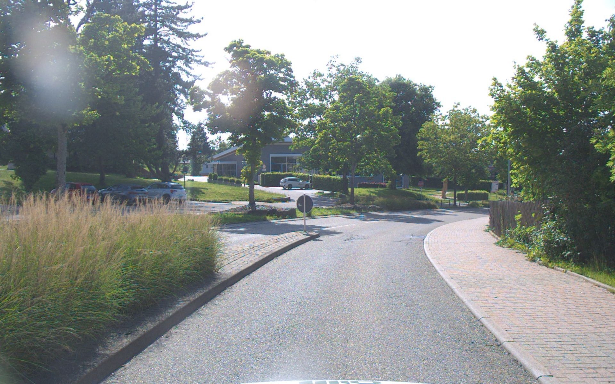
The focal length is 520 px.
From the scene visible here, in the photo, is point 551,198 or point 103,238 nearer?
point 103,238

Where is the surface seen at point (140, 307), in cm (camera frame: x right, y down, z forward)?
(-190, 125, 572)

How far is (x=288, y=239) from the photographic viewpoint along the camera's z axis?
1485cm

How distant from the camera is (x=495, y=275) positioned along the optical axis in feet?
31.2

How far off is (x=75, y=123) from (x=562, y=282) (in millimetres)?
13035

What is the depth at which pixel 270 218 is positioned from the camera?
27033mm

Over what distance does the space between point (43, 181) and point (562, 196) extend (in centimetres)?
4056

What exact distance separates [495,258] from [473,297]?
15.7 ft

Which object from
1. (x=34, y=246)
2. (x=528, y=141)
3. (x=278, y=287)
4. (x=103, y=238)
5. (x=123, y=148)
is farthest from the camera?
(x=123, y=148)

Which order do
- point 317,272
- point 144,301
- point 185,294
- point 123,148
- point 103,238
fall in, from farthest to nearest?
point 123,148, point 317,272, point 185,294, point 144,301, point 103,238

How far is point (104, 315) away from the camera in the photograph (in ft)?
14.6

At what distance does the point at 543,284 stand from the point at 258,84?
21.0m

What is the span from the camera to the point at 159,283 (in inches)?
238

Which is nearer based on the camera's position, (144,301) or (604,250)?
(144,301)

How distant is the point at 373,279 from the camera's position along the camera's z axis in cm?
907

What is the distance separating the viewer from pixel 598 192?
9.84 metres

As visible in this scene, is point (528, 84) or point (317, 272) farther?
point (528, 84)

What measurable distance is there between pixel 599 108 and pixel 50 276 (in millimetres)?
9024

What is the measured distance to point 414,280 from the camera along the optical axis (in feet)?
30.0

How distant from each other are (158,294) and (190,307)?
0.60 meters

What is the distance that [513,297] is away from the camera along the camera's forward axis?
7532 mm

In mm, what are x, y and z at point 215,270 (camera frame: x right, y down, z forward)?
(-1589, 1273, 8438)

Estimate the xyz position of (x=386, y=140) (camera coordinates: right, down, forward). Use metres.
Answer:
(5.63, -3.56, 39.42)
